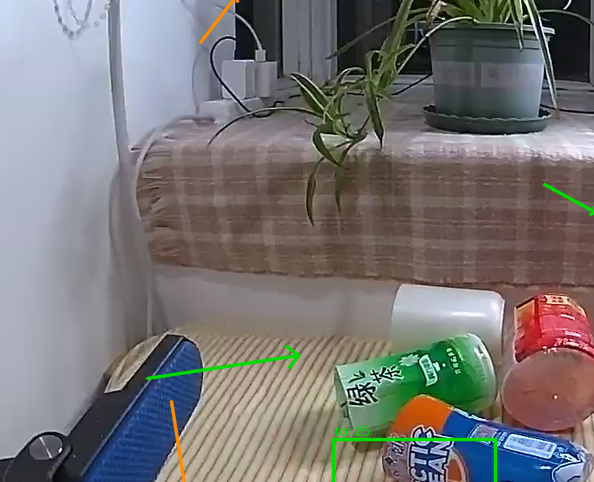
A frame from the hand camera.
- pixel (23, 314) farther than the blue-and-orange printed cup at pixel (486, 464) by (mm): 137
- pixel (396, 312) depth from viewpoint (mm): 429
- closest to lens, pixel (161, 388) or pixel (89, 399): pixel (161, 388)
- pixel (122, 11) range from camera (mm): 477
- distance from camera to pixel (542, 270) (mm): 431
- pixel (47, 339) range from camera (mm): 423
